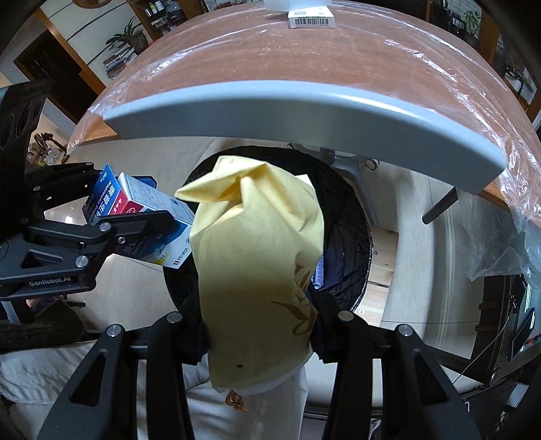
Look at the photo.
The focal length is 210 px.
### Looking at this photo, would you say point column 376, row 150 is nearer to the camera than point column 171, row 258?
yep

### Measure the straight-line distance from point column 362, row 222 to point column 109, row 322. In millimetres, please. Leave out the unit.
1447

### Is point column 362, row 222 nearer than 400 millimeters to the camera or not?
yep

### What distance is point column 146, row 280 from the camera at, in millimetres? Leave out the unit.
970

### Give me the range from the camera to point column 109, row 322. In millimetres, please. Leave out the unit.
961

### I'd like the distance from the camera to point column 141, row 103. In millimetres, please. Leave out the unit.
110

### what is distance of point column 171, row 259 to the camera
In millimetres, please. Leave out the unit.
151

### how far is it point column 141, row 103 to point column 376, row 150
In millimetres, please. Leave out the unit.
153

